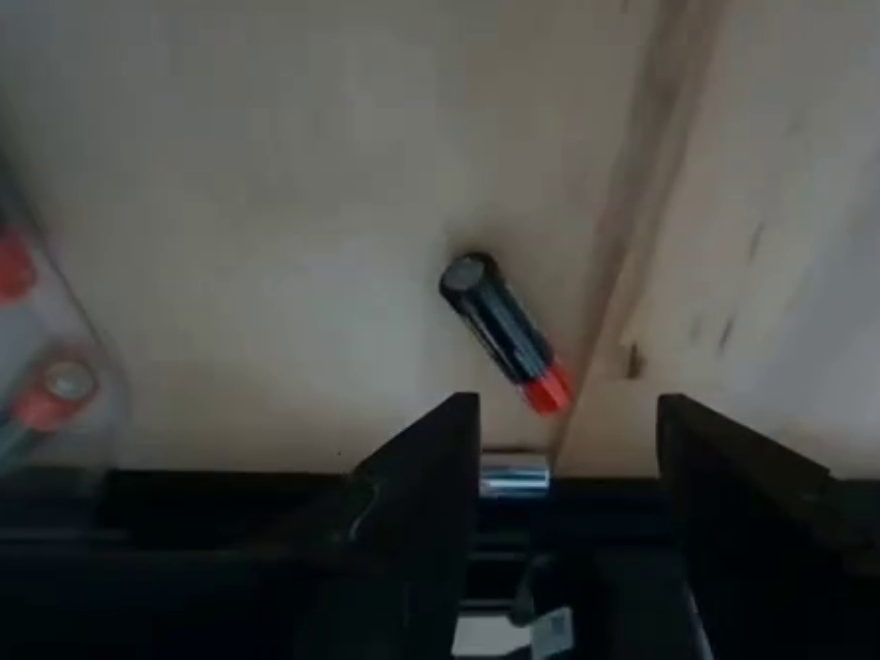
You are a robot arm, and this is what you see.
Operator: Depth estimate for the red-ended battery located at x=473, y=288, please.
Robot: 13.8 centimeters.
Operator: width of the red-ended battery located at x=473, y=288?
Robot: 1.2 centimeters.
